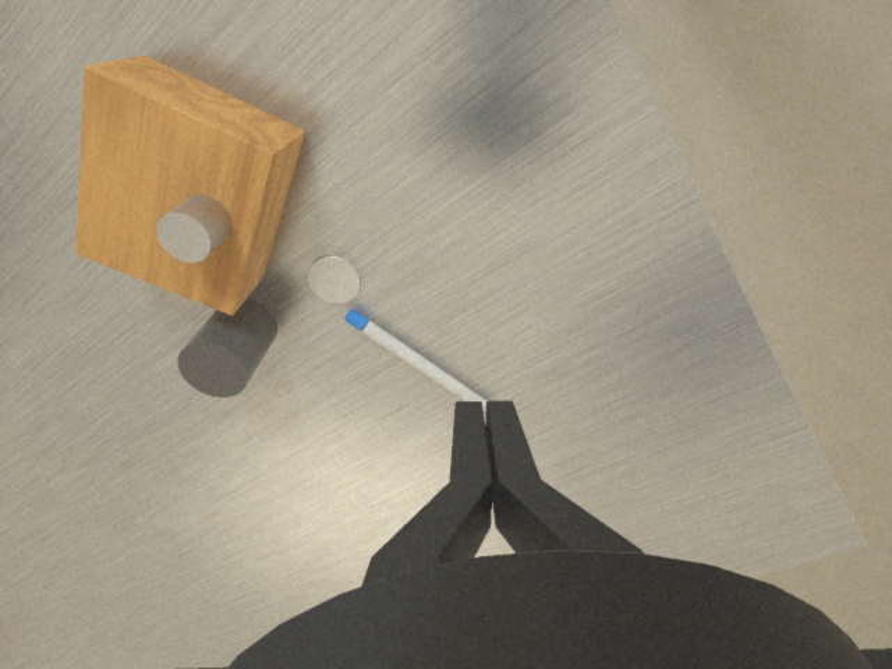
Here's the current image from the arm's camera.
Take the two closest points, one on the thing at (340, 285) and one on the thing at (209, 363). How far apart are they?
Approx. 0.03 m
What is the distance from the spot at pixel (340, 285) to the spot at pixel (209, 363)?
Approx. 0.07 m
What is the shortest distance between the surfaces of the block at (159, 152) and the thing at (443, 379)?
Approx. 0.04 m
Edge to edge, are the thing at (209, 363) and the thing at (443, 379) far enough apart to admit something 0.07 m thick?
No
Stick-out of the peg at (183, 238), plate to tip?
Approx. 0.02 m
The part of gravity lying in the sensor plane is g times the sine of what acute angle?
Approx. 34 degrees
